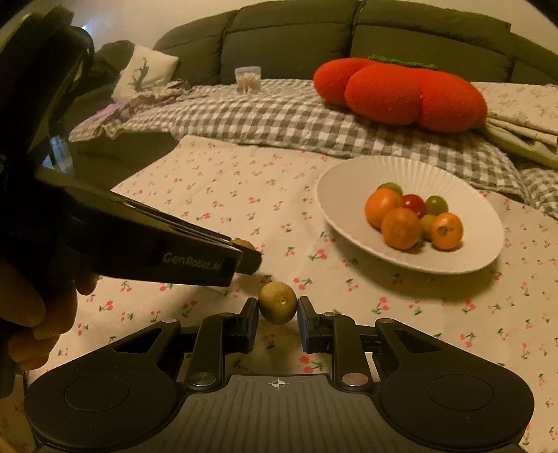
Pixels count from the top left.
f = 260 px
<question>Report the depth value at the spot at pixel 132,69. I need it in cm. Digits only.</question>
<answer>99.6</answer>
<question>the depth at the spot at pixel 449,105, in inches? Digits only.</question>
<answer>11.9</answer>
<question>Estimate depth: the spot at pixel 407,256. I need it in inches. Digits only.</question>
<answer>8.0</answer>
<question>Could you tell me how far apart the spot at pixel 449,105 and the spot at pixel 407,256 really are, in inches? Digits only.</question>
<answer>11.5</answer>
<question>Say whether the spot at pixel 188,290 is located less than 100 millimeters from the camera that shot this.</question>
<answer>No</answer>
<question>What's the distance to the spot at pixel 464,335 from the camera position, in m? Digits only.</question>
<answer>0.162</answer>
